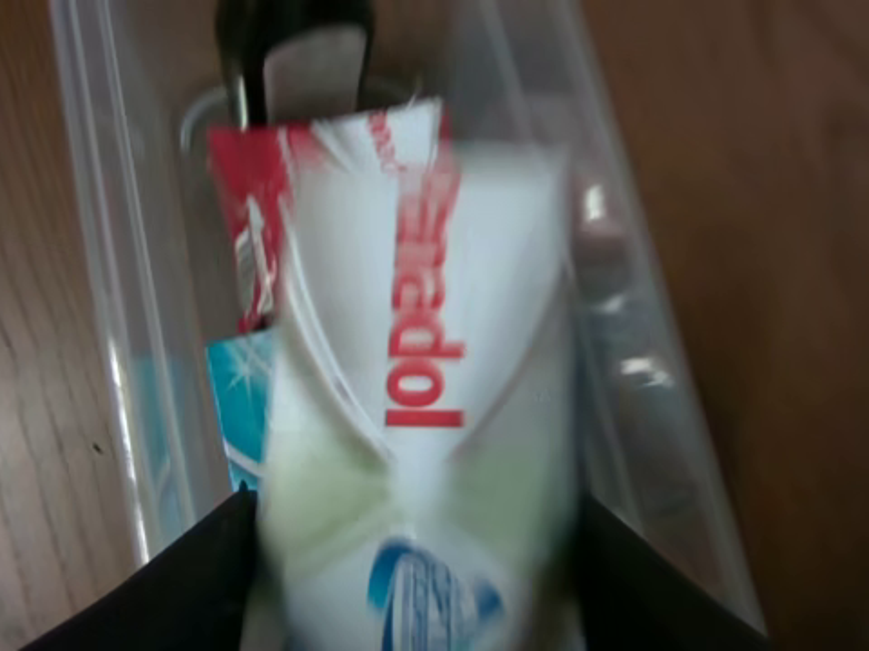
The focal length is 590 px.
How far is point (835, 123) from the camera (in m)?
0.311
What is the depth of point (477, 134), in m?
0.264
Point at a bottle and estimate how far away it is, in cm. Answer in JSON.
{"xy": [294, 42], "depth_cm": 18.2}
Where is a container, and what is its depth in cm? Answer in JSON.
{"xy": [486, 53], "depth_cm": 27.5}
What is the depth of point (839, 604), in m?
0.259
